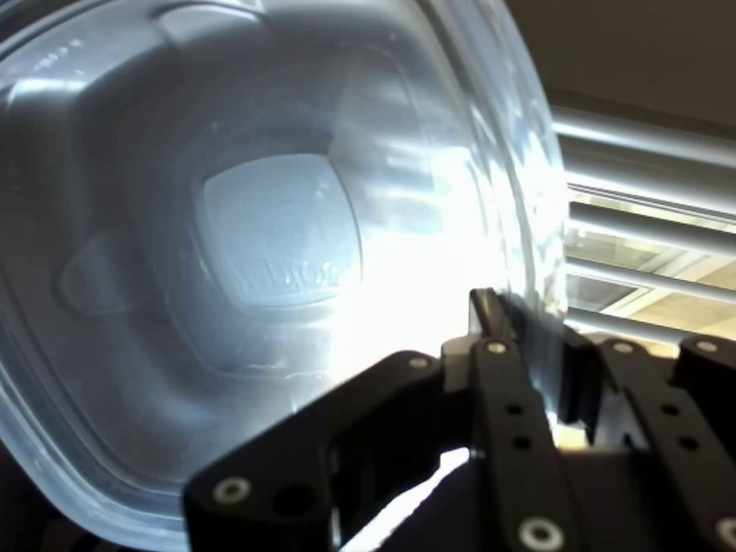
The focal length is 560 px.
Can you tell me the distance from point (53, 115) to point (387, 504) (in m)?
0.158

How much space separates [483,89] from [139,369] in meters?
0.157

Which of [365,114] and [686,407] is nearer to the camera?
[686,407]

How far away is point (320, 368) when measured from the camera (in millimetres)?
231

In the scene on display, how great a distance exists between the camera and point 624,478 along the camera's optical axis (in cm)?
8.7

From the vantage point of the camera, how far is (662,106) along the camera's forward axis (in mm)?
598

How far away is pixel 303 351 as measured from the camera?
0.232m

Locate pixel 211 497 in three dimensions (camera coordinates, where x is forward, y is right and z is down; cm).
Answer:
(8.5, -2.3, 3.3)

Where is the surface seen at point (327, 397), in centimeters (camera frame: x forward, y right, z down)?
(10.9, -0.8, 2.4)

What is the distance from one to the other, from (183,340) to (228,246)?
0.041 meters

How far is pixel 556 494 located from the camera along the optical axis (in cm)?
7.4

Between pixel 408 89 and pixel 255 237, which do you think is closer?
pixel 408 89

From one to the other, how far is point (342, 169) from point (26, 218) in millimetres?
105

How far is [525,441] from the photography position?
88mm

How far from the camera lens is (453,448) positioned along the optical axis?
126 mm

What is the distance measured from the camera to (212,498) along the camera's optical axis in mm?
84

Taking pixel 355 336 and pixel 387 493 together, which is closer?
pixel 387 493

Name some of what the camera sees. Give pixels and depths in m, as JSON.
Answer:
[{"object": "container", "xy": [279, 230], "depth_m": 0.222}]
